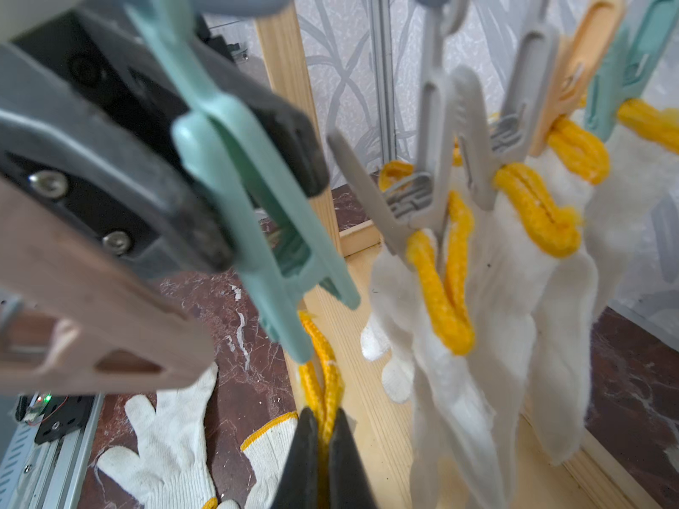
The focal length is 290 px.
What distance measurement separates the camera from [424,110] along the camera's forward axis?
0.083m

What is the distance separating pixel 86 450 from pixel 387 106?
0.849 meters

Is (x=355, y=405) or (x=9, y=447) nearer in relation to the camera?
(x=355, y=405)

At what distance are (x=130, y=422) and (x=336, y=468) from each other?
468 mm

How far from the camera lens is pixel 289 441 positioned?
0.333m

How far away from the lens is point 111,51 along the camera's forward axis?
71 millimetres

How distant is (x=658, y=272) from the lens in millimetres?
371

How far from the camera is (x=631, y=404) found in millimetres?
318

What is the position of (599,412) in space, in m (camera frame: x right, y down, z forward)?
(0.270, 0.154, 0.318)

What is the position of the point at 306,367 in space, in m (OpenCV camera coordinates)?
(-0.012, 0.035, 0.096)

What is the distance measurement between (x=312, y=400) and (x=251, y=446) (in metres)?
0.316

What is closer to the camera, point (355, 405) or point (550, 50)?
point (550, 50)

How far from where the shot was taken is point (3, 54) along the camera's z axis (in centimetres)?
6.0

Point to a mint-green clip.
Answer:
(257,207)

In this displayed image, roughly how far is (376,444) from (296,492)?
0.300 metres

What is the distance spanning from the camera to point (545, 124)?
0.106 metres

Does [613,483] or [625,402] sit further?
[625,402]

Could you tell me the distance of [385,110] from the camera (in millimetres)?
746
